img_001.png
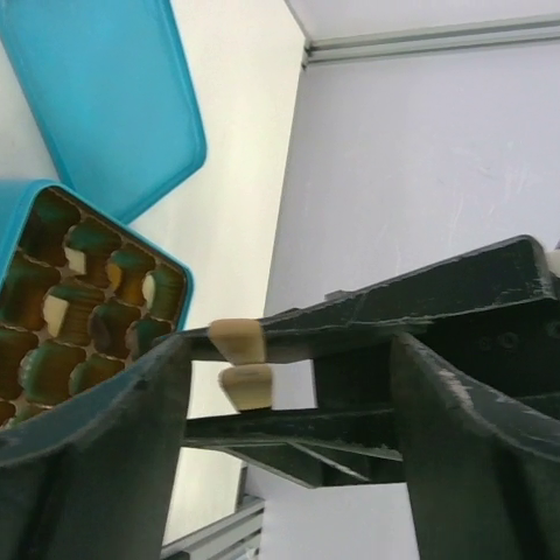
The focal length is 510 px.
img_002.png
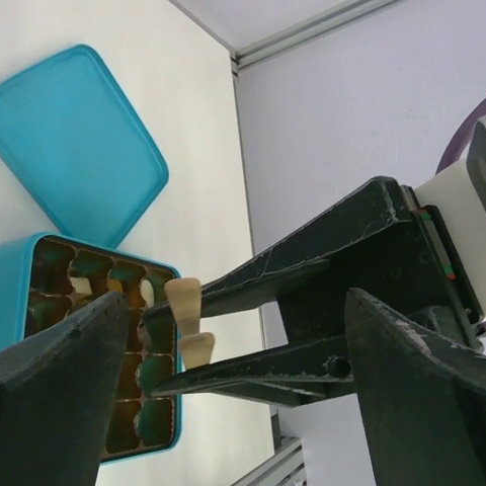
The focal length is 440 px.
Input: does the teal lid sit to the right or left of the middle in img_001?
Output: left
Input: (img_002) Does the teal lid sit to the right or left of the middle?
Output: left
